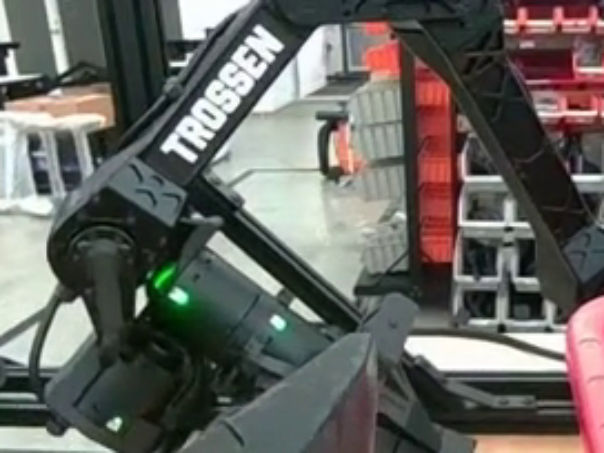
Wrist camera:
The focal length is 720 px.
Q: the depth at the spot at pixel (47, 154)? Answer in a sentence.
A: The camera is separated from the spot at pixel (47, 154) by 4.27 meters.
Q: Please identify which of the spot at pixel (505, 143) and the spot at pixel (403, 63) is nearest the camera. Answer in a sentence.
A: Out of the spot at pixel (505, 143) and the spot at pixel (403, 63), closest to the camera is the spot at pixel (505, 143).
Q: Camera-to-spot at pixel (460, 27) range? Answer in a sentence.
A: The distance from the camera to the spot at pixel (460, 27) comes out to 0.43 meters.
